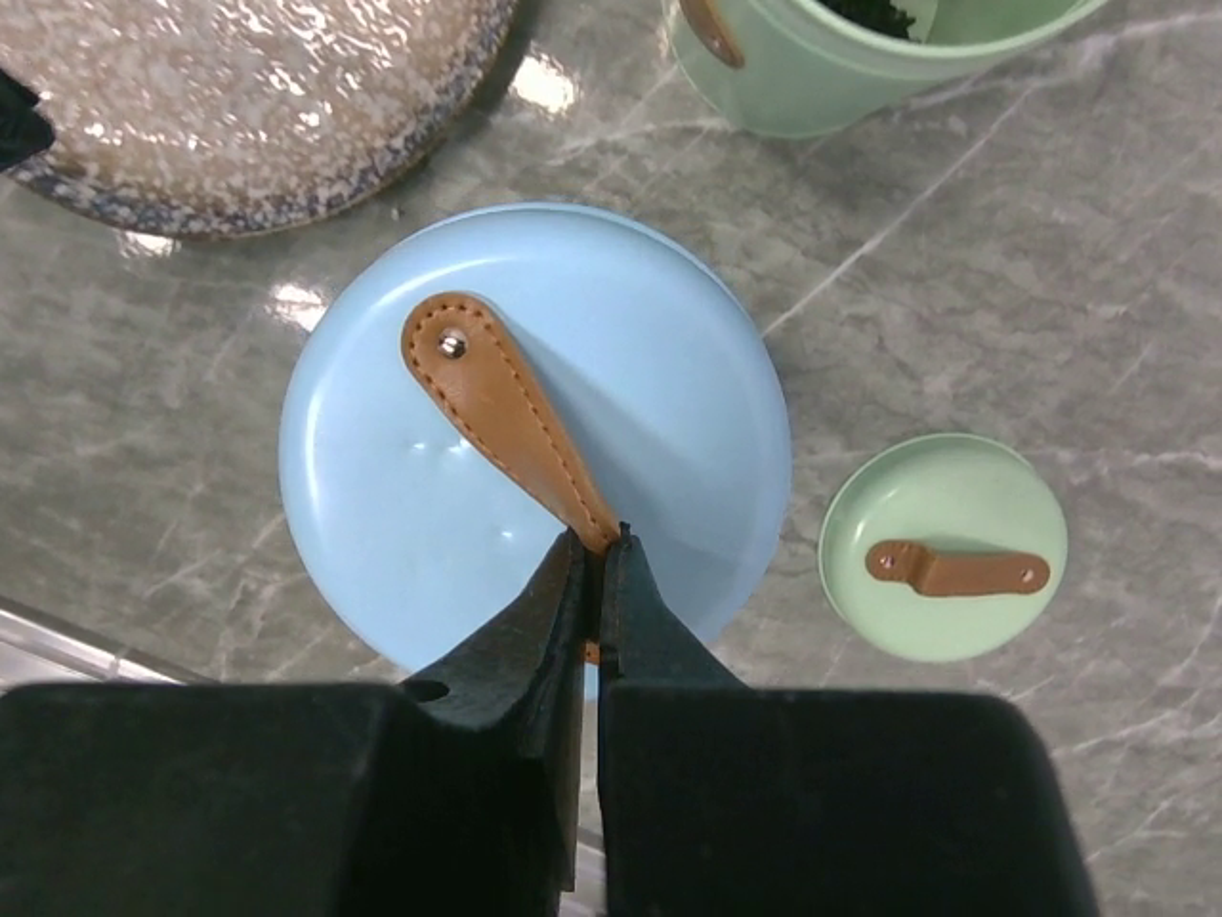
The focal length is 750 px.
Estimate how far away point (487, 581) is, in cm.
15.5
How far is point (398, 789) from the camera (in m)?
0.036
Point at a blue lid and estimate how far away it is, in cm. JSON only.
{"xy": [417, 539], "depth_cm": 15.3}
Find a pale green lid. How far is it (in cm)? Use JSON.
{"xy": [948, 491], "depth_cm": 32.3}
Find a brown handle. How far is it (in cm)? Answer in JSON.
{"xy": [940, 574], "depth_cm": 31.6}
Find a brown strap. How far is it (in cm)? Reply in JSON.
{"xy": [461, 352], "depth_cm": 13.9}
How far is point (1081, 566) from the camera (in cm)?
36.0
